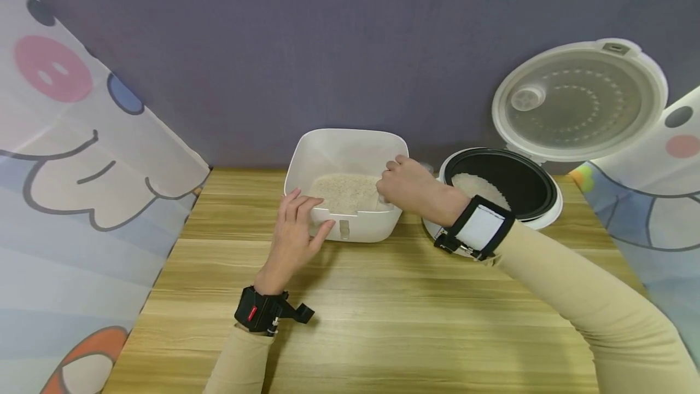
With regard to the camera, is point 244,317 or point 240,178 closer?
point 244,317

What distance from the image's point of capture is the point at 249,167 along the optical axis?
71.1cm

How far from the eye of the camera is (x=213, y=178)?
0.673 m

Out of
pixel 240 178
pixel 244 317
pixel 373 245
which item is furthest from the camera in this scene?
pixel 240 178

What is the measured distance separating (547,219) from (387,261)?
29.6 cm

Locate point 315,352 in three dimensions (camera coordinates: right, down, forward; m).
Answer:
(-0.065, 0.303, 0.435)

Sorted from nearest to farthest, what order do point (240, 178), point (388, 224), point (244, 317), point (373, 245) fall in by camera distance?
1. point (244, 317)
2. point (388, 224)
3. point (373, 245)
4. point (240, 178)

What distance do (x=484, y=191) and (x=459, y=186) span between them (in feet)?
0.190

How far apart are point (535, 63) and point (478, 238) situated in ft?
1.071

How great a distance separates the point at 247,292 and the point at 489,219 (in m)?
0.363

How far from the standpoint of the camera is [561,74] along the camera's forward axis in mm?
366

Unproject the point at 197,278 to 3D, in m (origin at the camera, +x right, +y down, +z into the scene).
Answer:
(-0.322, 0.186, 0.511)

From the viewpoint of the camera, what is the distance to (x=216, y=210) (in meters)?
0.604

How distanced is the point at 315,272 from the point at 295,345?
14.6cm

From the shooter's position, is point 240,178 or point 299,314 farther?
point 240,178

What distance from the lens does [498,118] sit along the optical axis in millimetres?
466

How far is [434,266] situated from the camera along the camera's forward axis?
51.7 cm

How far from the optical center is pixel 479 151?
1.590 feet

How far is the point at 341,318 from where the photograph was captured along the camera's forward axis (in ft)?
1.535

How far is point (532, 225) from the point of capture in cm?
38.7

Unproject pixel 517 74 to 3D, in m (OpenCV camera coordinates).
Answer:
(0.269, -0.221, 0.402)

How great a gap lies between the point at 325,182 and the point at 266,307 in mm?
338
